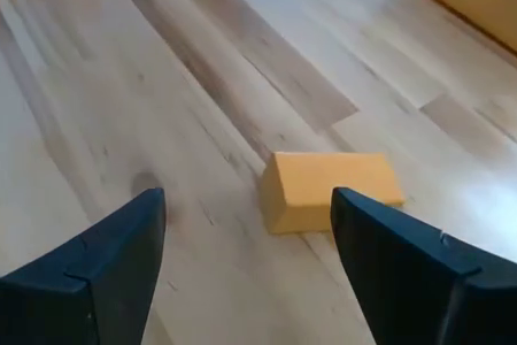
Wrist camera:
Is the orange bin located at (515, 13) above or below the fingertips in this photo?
The orange bin located at (515, 13) appears above the fingertips in the photo.
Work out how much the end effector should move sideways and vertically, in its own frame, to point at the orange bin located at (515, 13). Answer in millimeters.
It's 241 mm to the right and 45 mm up.
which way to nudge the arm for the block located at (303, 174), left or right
Right, no doubt.
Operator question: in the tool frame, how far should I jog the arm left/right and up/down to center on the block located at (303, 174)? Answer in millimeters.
To line the gripper up with the block located at (303, 174) in its own frame, it should move 29 mm to the right and 21 mm down.
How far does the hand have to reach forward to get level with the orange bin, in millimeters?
That'd be 238 mm.
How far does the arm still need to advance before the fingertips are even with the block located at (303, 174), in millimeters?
I'd say 63 mm.
